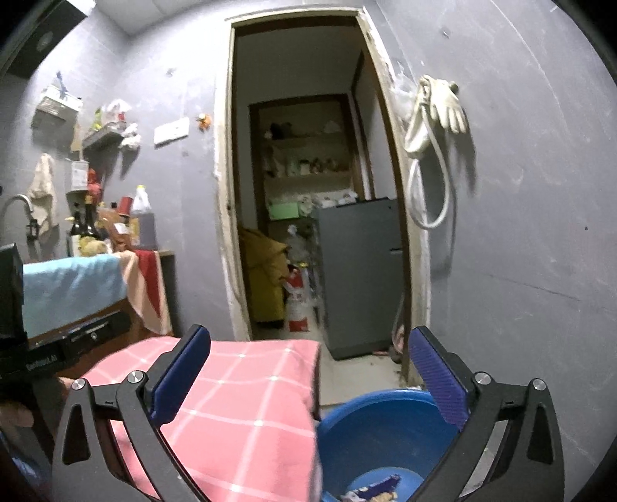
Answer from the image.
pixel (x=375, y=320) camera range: 122.5cm
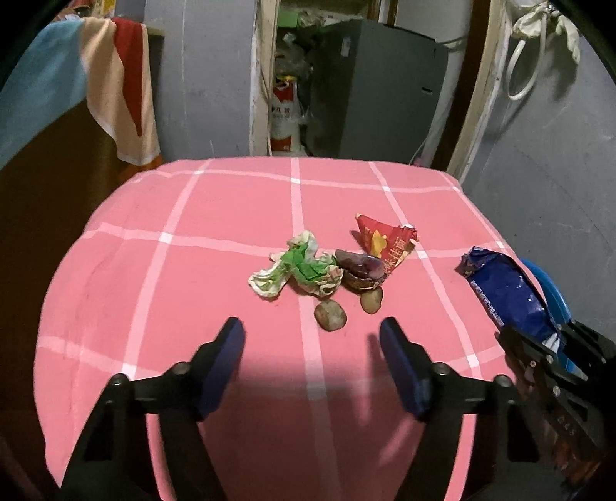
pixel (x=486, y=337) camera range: 13.2cm
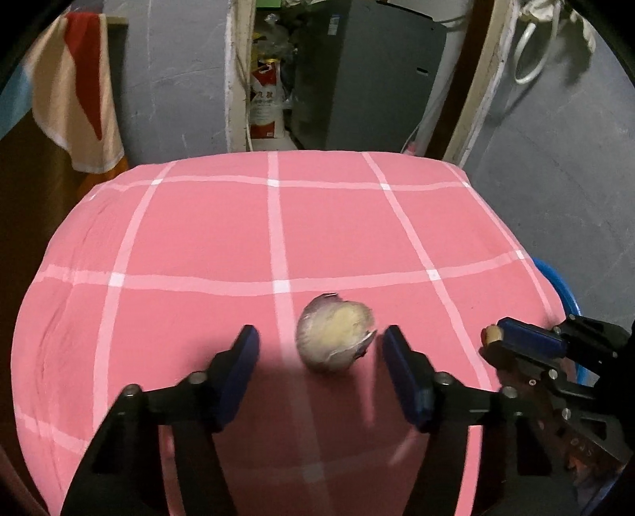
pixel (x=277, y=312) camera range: 12.9cm
